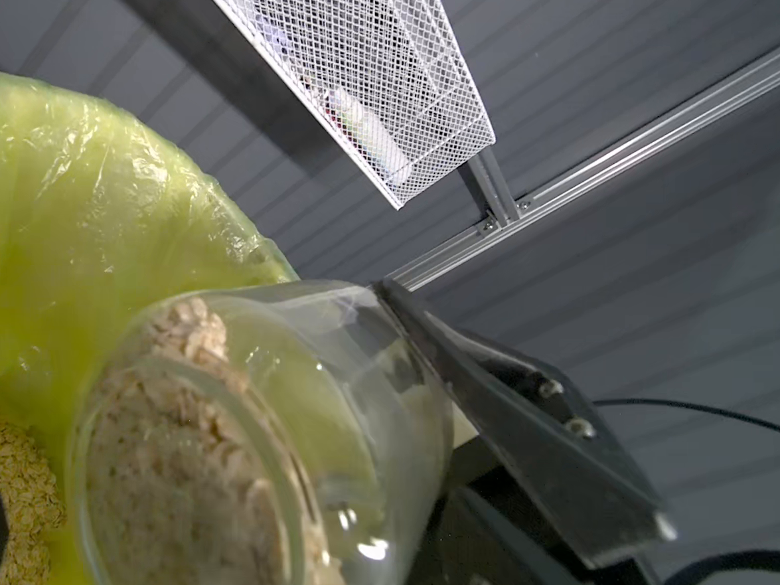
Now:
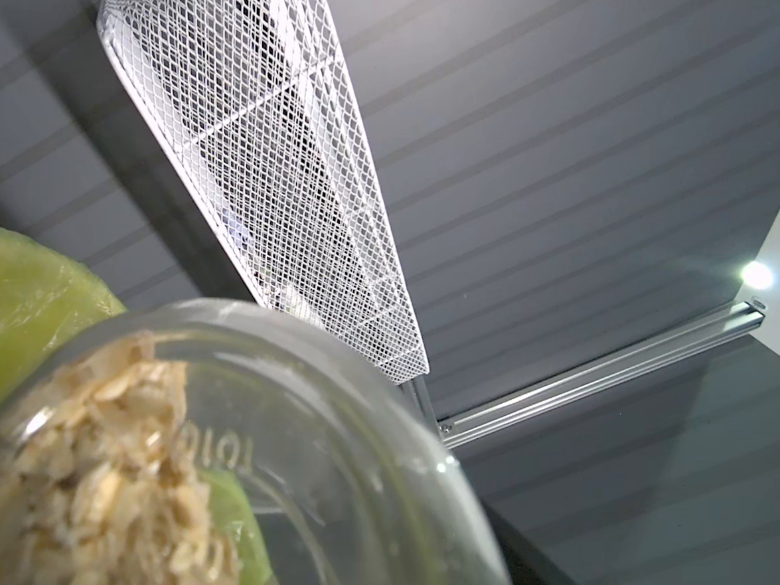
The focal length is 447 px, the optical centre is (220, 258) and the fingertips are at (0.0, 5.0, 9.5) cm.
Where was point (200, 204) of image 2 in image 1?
[235, 19]
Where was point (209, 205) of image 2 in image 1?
[243, 16]
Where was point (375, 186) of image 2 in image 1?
out of view
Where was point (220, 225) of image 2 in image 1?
[257, 34]
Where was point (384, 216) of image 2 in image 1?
out of view
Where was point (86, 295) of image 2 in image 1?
[118, 130]
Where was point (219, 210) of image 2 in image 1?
[253, 18]
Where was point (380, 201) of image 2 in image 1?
out of view
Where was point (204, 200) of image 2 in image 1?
[237, 12]
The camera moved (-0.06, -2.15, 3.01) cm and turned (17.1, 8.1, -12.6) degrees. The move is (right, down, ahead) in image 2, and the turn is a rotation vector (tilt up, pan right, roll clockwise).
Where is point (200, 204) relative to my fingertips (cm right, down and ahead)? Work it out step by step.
In image 1: (235, 19)
Lens distortion: small, but non-square pixels can throw off triangulation
Depth: about 27.1 cm
Right of the camera: about -1.2 cm
Down from the camera: about -3.1 cm
Offset = (right, down, depth) - fingertips = (-1.2, -3.1, 27.1) - (0.0, 5.0, 9.5) = (-1.2, -8.1, 17.6) cm
Between the fingers? no
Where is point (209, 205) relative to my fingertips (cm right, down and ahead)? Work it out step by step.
In image 1: (243, 16)
Lens distortion: small, but non-square pixels can throw off triangulation
Depth: about 27.3 cm
Right of the camera: about -0.7 cm
Down from the camera: about -3.0 cm
Offset = (right, down, depth) - fingertips = (-0.7, -3.0, 27.3) - (0.0, 5.0, 9.5) = (-0.7, -8.0, 17.8) cm
Between the fingers? no
